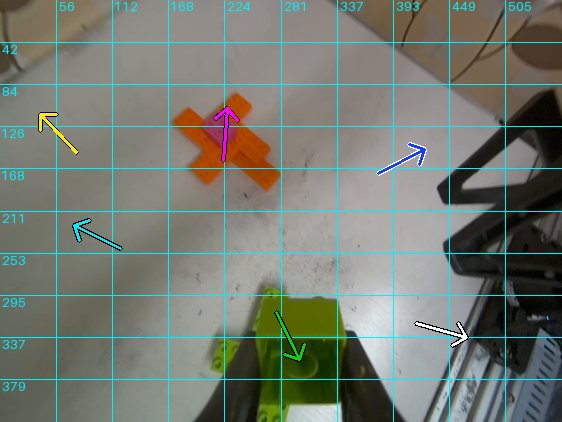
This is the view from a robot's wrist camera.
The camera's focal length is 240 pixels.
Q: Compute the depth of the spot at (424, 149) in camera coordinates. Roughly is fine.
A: Around 368 millimeters.
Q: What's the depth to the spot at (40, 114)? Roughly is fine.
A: Around 358 millimeters.
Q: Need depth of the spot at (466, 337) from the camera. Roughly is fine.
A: Around 293 millimeters.
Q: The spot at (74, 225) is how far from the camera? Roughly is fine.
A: Around 318 millimeters.
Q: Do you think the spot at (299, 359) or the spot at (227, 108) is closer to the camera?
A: The spot at (299, 359).
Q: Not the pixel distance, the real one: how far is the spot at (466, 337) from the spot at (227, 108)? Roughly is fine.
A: Around 443 millimeters.
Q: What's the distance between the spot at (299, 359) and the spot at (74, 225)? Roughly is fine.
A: Around 352 millimeters.
